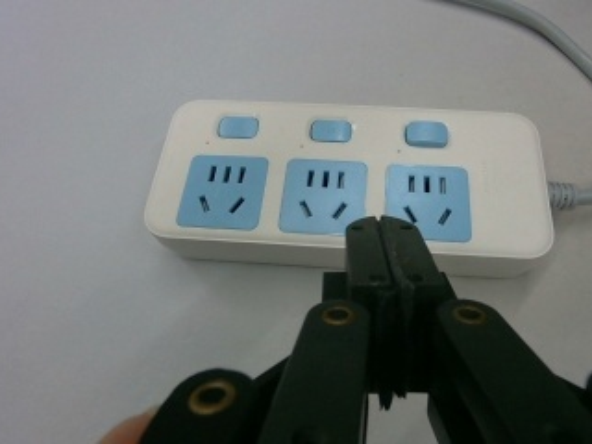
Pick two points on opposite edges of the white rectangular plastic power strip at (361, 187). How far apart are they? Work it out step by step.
Actual span ~ 16.5 cm
Endpoints: (156, 177), (546, 197)
Span in the image = sqrt((546 - 156)**2 + (197 - 177)**2) = 391 px
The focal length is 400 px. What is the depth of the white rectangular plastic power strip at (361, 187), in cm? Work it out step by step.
Depth = focal length * actual span / span in the image = 400 * 16.5 / 391 = 16.9 cm
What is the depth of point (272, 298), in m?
0.179
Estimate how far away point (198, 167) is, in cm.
17.3
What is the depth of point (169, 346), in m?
0.171
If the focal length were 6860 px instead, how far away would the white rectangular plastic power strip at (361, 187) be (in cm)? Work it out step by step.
Depth = focal length * actual span / span in the image = 6860 * 16.5 / 391 = 289.5 cm
